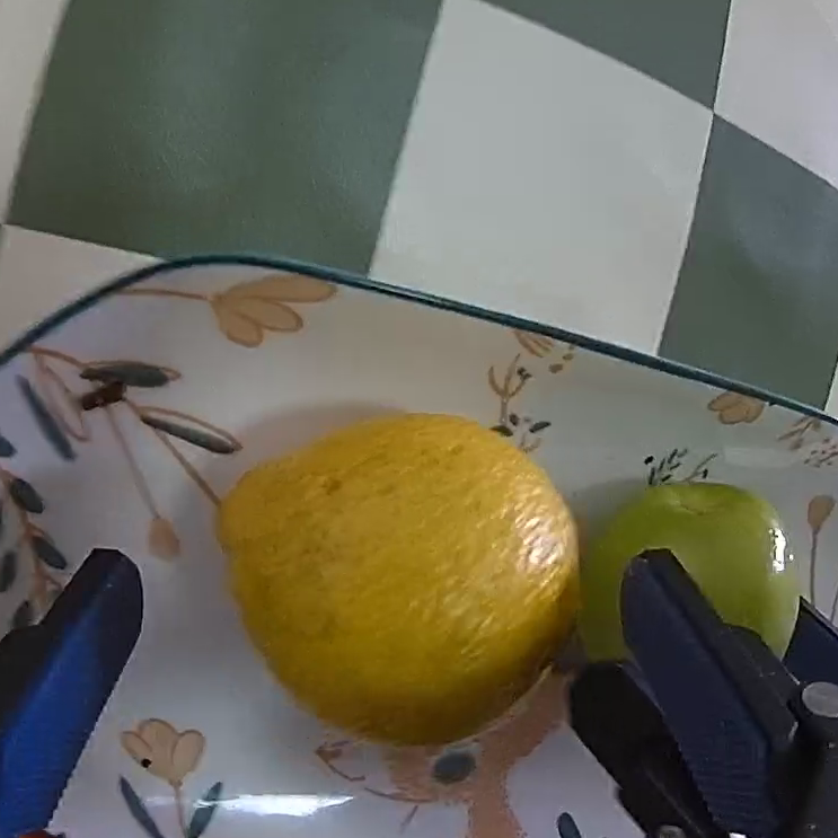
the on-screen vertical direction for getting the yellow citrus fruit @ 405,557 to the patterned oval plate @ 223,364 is up
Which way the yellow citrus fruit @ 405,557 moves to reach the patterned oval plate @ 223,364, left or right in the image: left.
